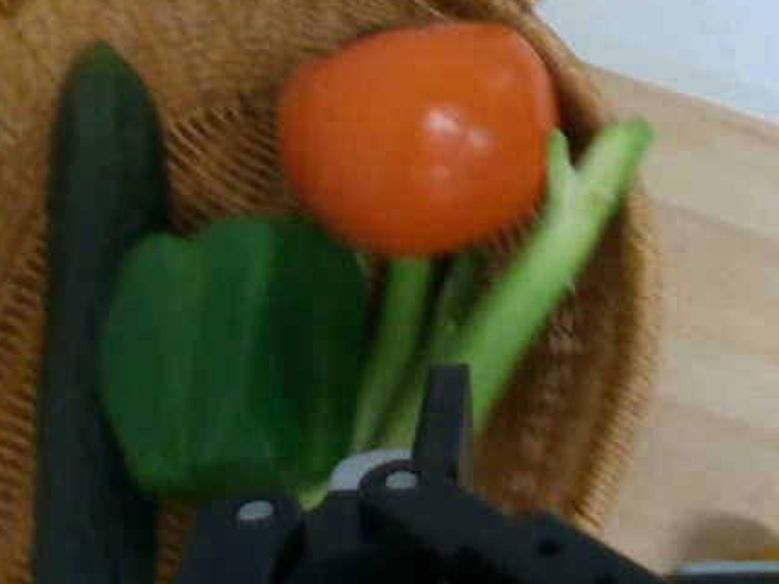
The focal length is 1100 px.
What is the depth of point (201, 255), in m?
0.319
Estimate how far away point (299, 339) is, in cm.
31.7
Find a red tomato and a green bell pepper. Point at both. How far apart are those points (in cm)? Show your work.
Red tomato: pixel (415, 130), depth ≈ 30.3 cm
Green bell pepper: pixel (233, 335), depth ≈ 30.6 cm
Difference in the image plane ≈ 7.6 cm
Depth difference = 30.6 - 30.3 = 0.3 cm
Straight-line distance = sqrt(difference in the image plane^2 + depth difference^2) = sqrt(7.6^2 + 0.3^2) = 7.6 cm
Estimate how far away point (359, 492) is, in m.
0.134
